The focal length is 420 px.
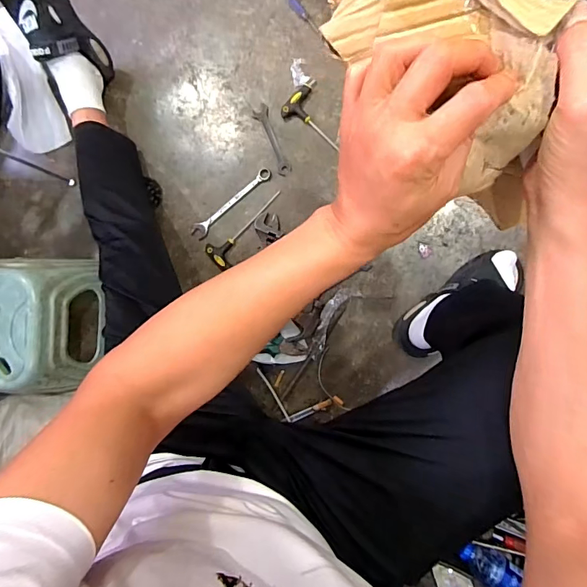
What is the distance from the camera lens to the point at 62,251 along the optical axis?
951 millimetres

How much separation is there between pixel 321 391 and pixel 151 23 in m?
0.896

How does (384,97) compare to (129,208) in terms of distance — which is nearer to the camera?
(384,97)

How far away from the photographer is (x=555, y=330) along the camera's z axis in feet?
0.948

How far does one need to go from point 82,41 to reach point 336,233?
822 millimetres

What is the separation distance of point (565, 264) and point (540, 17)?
0.152m

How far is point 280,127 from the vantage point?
0.888m

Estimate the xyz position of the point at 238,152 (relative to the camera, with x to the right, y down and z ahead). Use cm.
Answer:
(-12.0, -30.9, 91.3)

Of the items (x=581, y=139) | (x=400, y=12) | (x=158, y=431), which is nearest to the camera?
(x=581, y=139)

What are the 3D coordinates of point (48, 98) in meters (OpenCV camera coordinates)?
(-0.559, -0.445, 0.951)

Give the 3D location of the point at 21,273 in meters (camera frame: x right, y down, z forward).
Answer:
(-0.486, -0.036, 0.746)

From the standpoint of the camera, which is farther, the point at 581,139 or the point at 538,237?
the point at 538,237

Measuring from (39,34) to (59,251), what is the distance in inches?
16.91

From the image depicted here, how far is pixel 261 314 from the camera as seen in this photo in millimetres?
329

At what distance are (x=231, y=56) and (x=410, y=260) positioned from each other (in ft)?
1.943

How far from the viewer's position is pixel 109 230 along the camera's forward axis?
2.453ft

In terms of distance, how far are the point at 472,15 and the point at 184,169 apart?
2.449ft

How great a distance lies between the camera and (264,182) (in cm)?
89.7

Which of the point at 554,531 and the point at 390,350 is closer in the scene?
the point at 554,531

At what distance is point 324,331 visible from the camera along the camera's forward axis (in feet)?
2.879

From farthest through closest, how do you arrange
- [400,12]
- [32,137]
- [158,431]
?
1. [32,137]
2. [158,431]
3. [400,12]

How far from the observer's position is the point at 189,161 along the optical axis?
0.916 meters

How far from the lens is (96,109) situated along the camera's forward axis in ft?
2.797
